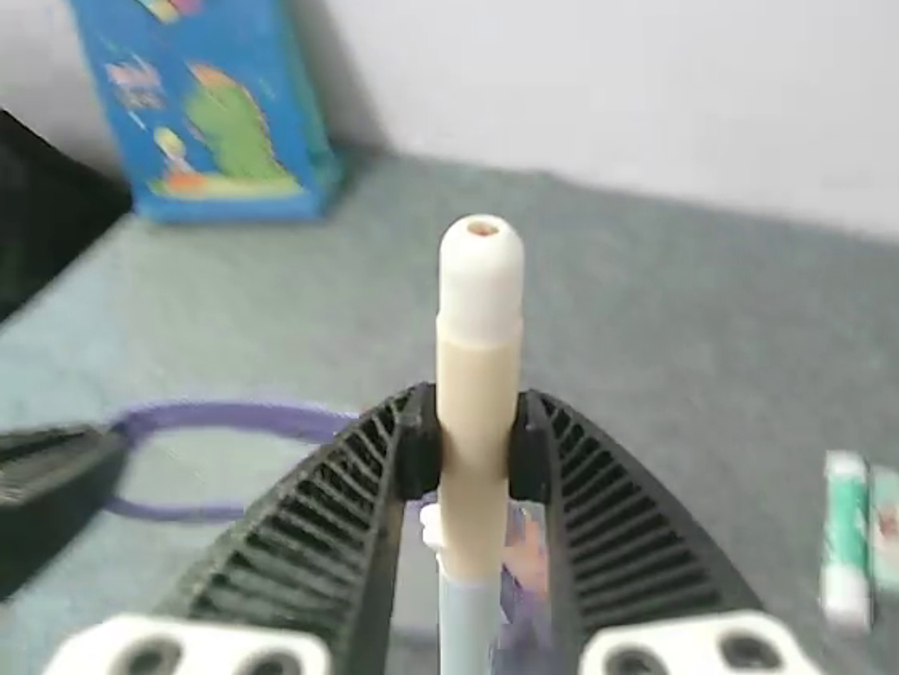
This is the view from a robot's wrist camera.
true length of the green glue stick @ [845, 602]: 9.0cm
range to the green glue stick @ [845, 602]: 33.9cm
